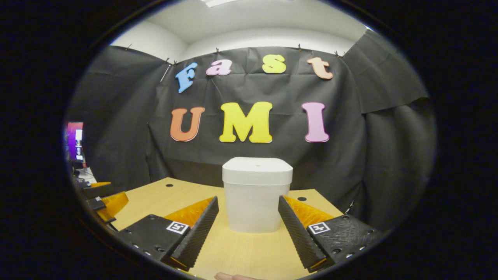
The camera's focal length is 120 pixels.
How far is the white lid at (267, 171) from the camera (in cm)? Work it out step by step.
Real size ≈ 18.4 cm
Opposite edges: (222, 170), (292, 172)
Size in the image = √((292 - 222)² + (172 - 170)²) = 70 px
Distance = focal length · real size / size in the image = 120 · 18.4 / 70 = 31.5 cm
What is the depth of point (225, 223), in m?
0.413
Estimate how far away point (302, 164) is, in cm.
73.4
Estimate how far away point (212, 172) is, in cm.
81.8
